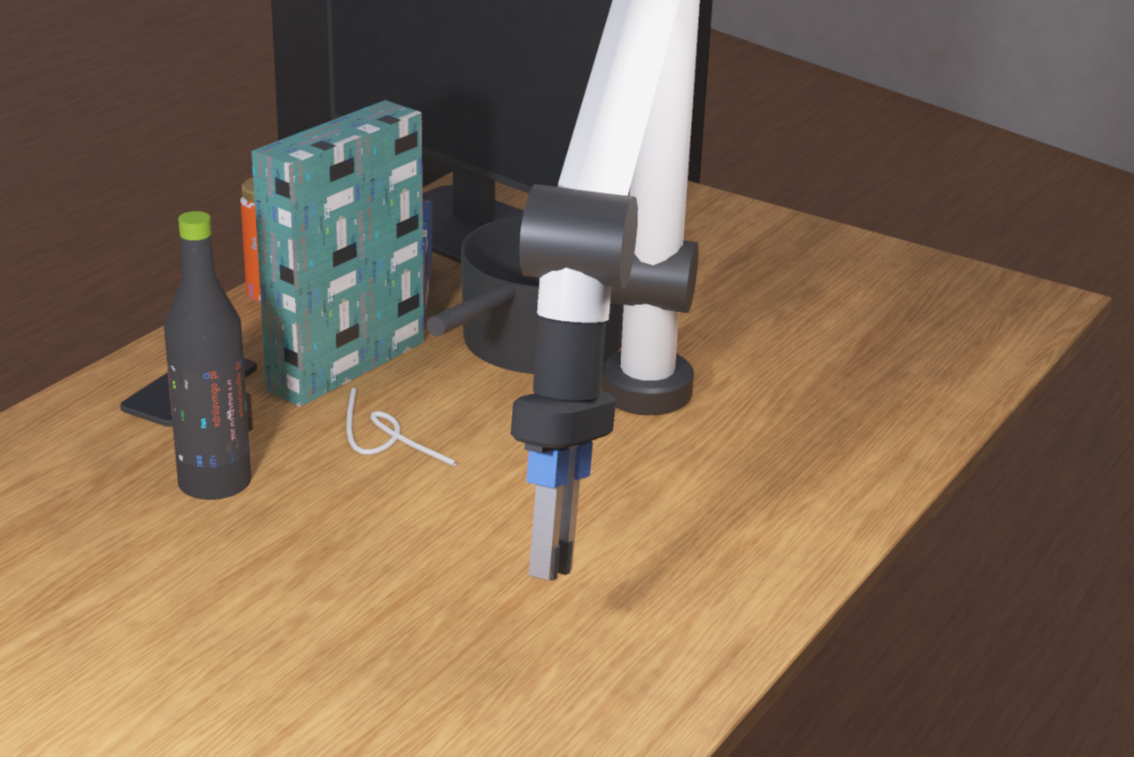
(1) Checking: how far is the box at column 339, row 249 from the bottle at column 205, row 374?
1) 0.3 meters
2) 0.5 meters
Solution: 1
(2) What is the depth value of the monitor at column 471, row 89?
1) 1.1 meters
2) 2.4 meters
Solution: 2
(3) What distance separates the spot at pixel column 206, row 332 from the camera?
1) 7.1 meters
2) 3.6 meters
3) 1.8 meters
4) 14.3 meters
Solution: 3
